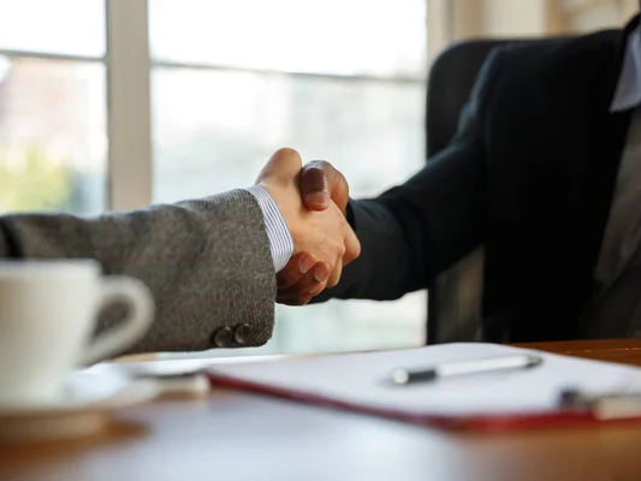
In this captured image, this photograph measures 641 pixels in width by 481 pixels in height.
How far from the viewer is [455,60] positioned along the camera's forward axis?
1.50 metres

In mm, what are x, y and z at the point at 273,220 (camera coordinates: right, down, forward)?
(-45, -19, 892)

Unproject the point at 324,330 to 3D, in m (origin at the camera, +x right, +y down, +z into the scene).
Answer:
(0.01, 0.21, 2.22)

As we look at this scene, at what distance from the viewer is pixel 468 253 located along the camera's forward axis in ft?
4.72

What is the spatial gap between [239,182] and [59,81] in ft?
1.47

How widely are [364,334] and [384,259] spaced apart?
102 cm

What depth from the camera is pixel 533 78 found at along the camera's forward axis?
144 cm

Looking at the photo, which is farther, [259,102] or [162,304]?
[259,102]

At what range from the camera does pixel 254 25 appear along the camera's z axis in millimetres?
2065

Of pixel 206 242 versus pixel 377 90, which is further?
pixel 377 90

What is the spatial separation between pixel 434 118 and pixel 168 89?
2.28 feet

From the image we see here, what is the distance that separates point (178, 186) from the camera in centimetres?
201

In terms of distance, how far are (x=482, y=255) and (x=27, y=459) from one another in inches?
44.3

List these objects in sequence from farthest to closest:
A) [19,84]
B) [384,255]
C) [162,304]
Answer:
1. [19,84]
2. [384,255]
3. [162,304]

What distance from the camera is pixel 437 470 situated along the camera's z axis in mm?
362

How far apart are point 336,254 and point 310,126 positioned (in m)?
1.15

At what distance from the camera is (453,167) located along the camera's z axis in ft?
4.69

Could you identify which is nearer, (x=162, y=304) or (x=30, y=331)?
(x=30, y=331)

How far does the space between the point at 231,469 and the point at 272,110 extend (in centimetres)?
179

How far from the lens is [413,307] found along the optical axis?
2.37 m

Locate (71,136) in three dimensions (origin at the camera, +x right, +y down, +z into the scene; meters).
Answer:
(-0.50, -0.21, 1.89)

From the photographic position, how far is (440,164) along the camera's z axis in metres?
1.43

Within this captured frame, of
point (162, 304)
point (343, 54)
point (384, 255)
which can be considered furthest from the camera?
point (343, 54)
